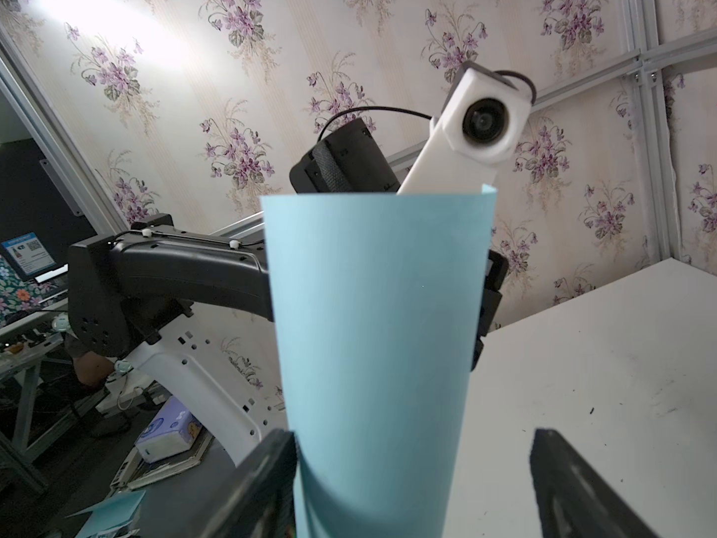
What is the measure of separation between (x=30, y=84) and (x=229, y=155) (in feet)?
1.023

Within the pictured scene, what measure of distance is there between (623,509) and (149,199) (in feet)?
2.605

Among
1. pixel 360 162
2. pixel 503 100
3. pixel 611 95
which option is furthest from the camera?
pixel 611 95

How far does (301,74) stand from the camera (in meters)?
0.609

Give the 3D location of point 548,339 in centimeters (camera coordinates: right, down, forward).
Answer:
(36.3, 12.6, 59.7)

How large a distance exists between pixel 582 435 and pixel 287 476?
48.3 cm

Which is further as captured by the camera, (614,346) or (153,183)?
(153,183)

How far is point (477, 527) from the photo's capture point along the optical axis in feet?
1.302

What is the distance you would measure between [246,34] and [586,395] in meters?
0.777

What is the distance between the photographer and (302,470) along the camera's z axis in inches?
3.82

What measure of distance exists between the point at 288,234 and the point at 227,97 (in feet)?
2.152

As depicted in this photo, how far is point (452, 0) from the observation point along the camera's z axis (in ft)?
1.814

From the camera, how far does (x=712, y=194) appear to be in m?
0.517

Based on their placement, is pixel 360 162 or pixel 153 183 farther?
pixel 153 183

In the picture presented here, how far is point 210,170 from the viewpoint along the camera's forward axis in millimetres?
673

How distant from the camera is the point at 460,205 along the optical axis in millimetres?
67

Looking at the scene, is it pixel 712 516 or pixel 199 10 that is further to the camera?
pixel 199 10

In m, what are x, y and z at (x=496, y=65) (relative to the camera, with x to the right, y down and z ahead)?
(0.257, -0.353, 0.578)

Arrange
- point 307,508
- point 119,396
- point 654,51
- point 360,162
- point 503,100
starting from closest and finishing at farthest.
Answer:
point 307,508 < point 503,100 < point 360,162 < point 654,51 < point 119,396

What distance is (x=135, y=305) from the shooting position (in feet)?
1.224

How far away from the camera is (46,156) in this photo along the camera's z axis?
0.655m

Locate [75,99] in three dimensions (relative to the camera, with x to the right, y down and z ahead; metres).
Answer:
(-0.477, -0.272, 0.642)

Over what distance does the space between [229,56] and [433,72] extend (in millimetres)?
358
